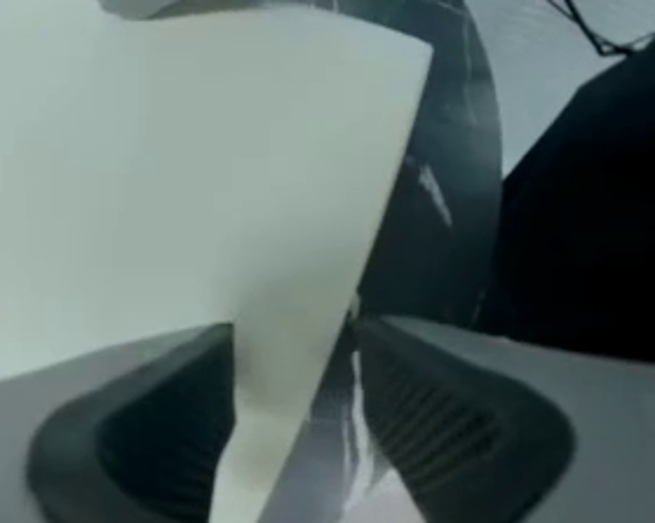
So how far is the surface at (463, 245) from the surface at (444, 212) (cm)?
2.0 cm
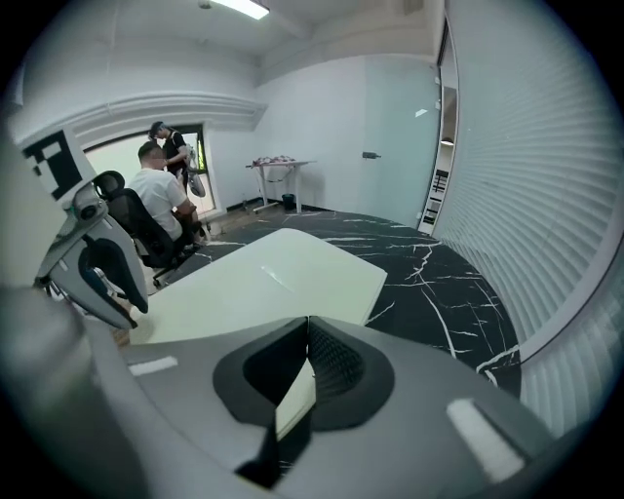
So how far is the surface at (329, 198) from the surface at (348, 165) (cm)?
58.5 cm
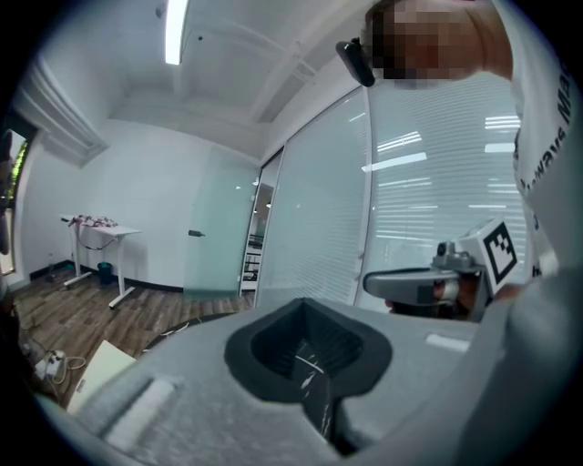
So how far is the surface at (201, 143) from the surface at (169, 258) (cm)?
175.2 cm
